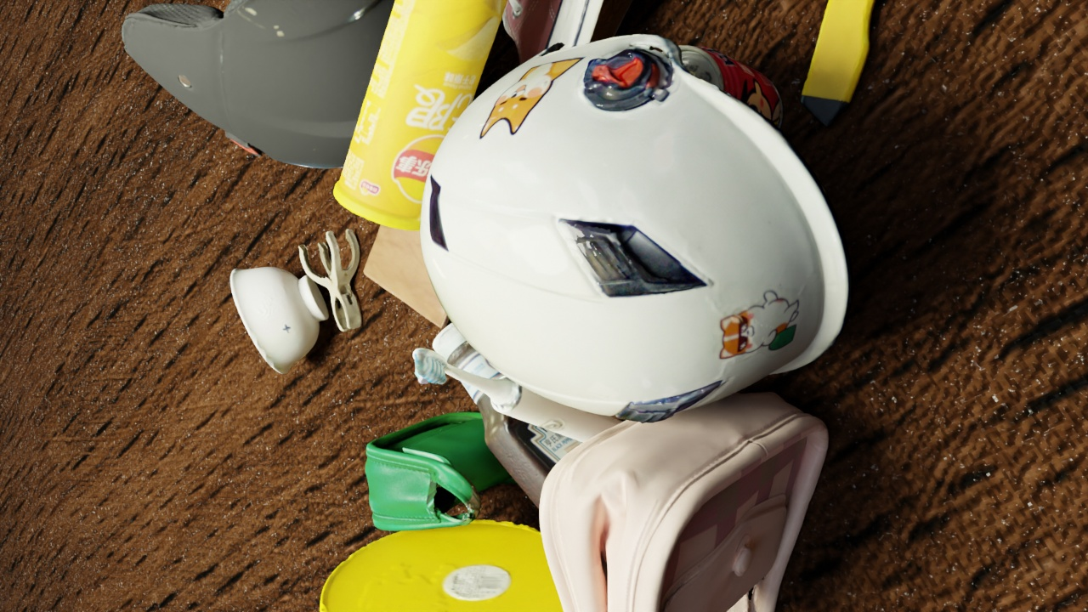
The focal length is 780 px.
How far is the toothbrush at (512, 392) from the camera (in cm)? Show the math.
Opposite edges: (413, 358), (606, 429)
True span across the line of sight ≈ 14.0 cm
Apparent span = √((606 - 413)² + (429 - 358)²) = 206 px
Depth = focal length × true span / apparent span = 780 × 14.0 / 206 = 53.0 cm
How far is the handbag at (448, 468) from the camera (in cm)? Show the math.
Opposite edges: (365, 474), (508, 474)
True span across the line of sight ≈ 11.7 cm
Apparent span = 508 - 365 = 143 px
Depth = focal length × true span / apparent span = 780 × 11.7 / 143 = 63.8 cm
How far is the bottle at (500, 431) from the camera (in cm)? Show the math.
Opposite edges: (432, 341), (559, 460)
True span across the line of sight ≈ 13.5 cm
Apparent span = √((559 - 432)² + (460 - 341)²) = 174 px
Depth = focal length × true span / apparent span = 780 × 13.5 / 174 = 60.5 cm
